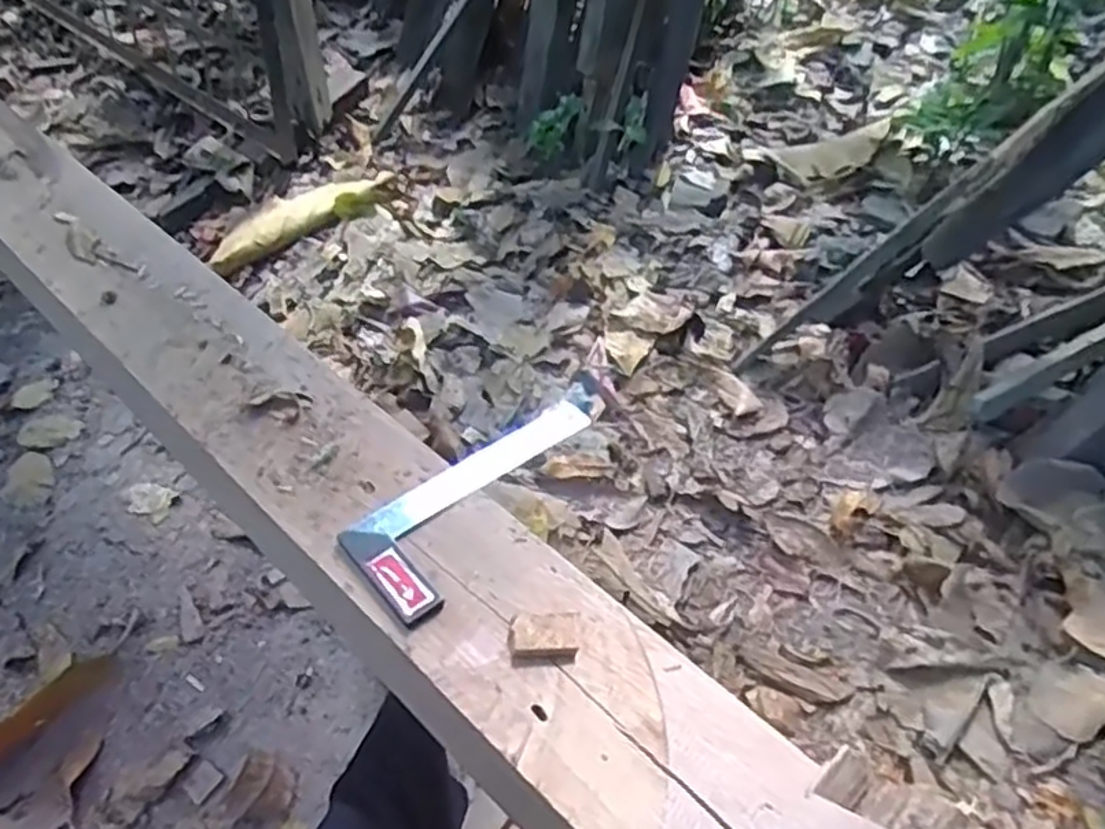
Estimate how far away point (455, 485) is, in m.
0.832
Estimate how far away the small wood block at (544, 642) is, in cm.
70.5
